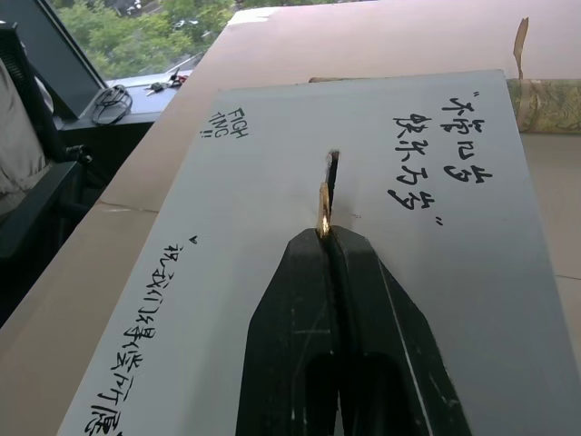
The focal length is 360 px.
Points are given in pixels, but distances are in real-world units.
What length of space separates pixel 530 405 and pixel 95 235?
1.097ft

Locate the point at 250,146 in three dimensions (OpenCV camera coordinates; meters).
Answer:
(-0.015, -0.031, 0.147)

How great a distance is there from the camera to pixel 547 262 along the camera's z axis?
0.092 metres

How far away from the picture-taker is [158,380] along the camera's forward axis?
99 millimetres

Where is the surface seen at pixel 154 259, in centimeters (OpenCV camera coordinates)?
(-4.6, 1.3, 12.4)

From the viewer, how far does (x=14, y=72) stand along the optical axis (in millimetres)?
684

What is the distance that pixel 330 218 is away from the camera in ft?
0.381

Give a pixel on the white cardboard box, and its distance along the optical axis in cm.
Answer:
(273, 227), 11.9 cm

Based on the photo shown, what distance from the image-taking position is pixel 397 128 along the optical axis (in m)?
0.129

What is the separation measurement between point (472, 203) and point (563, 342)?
4.4 cm

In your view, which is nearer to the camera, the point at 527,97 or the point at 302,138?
the point at 302,138

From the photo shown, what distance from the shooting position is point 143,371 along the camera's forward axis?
10.1cm

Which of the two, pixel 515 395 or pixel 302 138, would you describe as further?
pixel 302 138

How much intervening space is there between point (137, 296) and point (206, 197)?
4.3 centimetres

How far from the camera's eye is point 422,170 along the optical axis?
11.8 centimetres

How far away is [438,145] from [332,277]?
0.075m

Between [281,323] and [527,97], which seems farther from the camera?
[527,97]

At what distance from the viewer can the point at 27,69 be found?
27.39 inches
